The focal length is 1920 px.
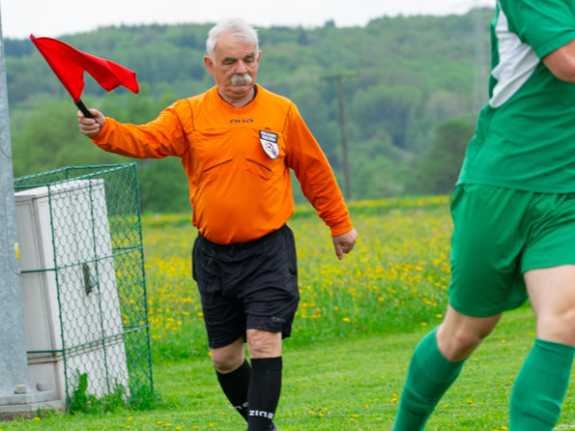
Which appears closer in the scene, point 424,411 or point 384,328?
point 424,411

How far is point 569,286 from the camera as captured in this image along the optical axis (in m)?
6.56

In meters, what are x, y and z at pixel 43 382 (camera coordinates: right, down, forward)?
(-1.85, 1.26, 14.61)

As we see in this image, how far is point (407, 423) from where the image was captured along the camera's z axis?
7.71m

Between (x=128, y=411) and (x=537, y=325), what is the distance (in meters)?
8.55

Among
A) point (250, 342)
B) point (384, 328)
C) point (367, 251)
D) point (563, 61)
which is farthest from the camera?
point (367, 251)

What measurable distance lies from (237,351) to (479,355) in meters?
8.13

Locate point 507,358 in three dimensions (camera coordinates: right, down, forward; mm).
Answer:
(2003, 1296, 17444)

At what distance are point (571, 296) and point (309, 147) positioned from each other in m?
4.07

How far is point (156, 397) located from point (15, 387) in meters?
1.61

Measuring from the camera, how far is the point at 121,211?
17.0 meters

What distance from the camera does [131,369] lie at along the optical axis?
52.6 feet

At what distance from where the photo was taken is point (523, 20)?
22.1 ft

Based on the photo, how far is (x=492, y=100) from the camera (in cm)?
713

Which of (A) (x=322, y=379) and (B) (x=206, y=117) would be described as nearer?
(B) (x=206, y=117)

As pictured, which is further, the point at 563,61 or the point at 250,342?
the point at 250,342

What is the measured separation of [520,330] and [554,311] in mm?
15482

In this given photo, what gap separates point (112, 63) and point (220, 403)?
19.6ft

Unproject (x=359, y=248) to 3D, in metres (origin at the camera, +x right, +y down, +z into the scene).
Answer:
(1.33, 0.61, 35.22)

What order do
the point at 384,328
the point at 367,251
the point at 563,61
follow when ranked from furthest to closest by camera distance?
the point at 367,251 > the point at 384,328 > the point at 563,61

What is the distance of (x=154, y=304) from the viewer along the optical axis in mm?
25958

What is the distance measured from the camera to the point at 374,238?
151 feet

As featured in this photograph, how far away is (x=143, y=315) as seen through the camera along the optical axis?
57.8 ft
